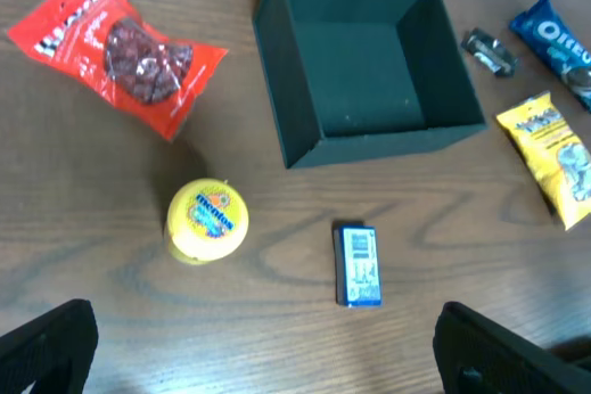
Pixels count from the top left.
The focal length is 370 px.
Is the red snack packet at (83, 34) still farther away than 510 mm along the line the tool tip is pointing?
No
Say the move that gets the fingers lined up with the red snack packet at (83, 34).
Left 158 mm, then up 52 mm
From the wrist camera view, how far is the small blue box at (354, 238) from the fingertips?
281 mm
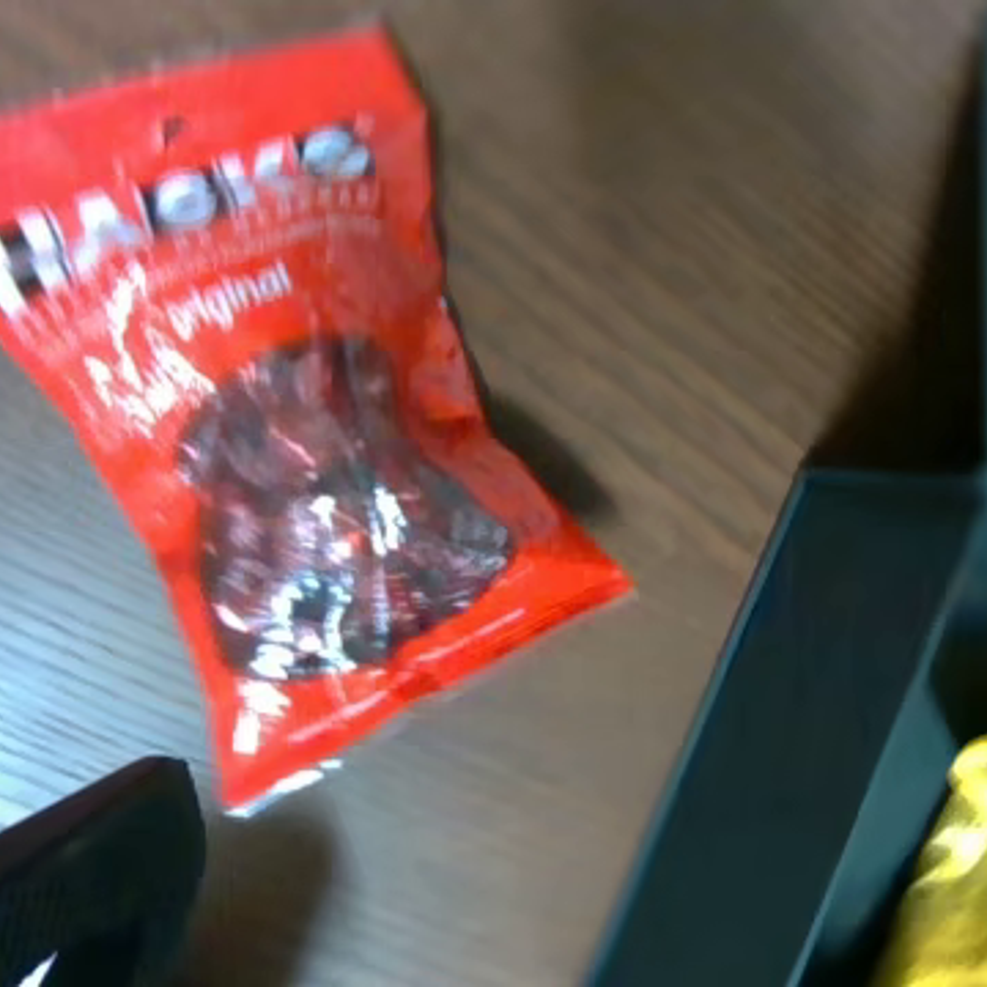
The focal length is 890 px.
Is the yellow candy bag at (958, 947) still farther away than 50 mm along the line the tool tip is pointing?
Yes
Say the move that gets the fingers lined up with the yellow candy bag at (958, 947).
Right 112 mm, then down 176 mm
From the wrist camera view, how far is the red snack packet at (171, 223) from the fingertips?
165 mm
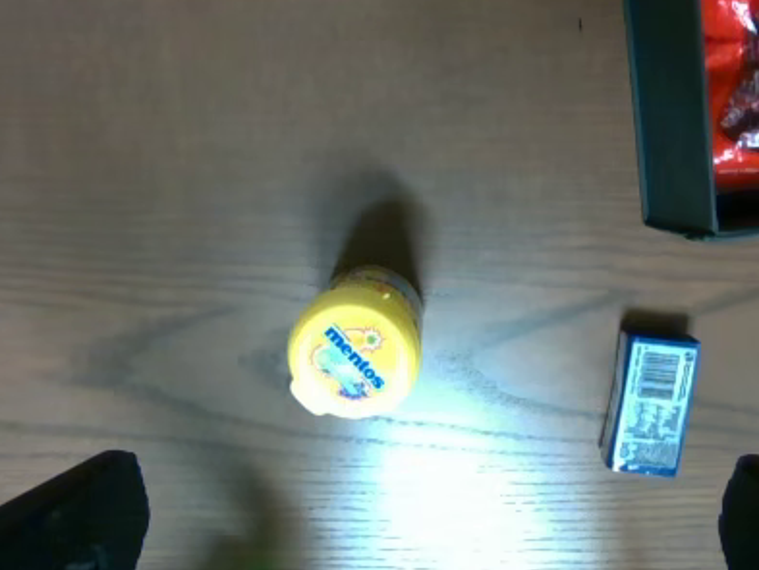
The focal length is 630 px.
Is the small blue box at (657, 360) still farther away than 100 mm along the line the tool tip is pointing?
Yes
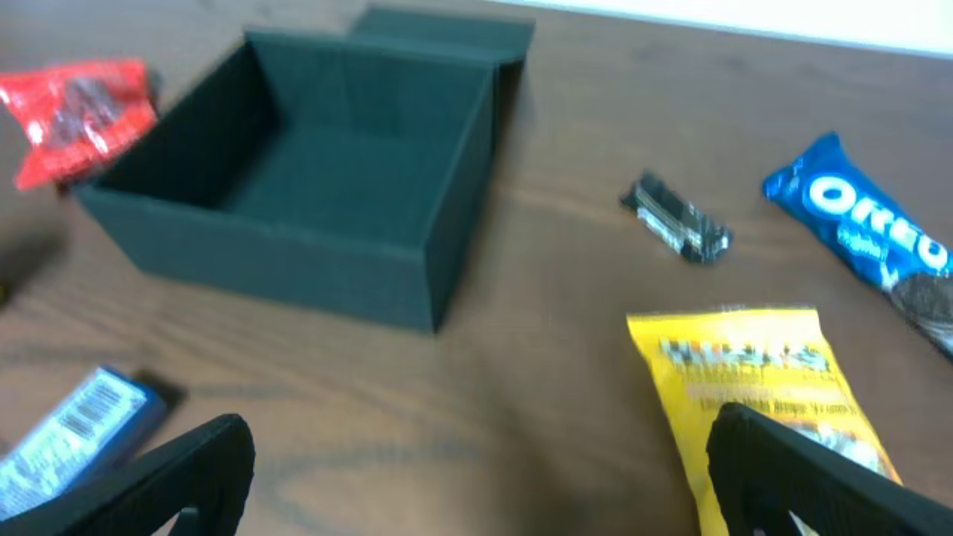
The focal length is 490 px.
Is the yellow packet at (749, 356) still farther away than 86 mm along the line the tool tip is pointing?
Yes
